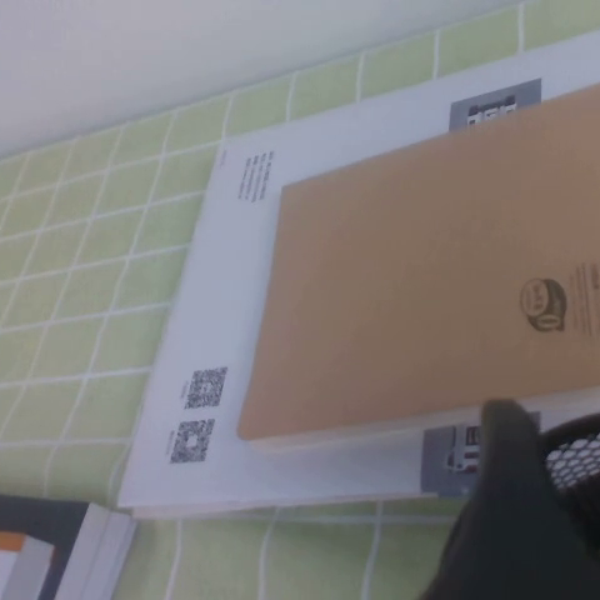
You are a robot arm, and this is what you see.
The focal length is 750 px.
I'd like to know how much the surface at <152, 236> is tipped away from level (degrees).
0 deg
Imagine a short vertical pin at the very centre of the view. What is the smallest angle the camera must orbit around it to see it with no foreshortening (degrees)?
44 deg
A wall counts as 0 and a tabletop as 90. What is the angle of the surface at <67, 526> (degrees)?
87 deg
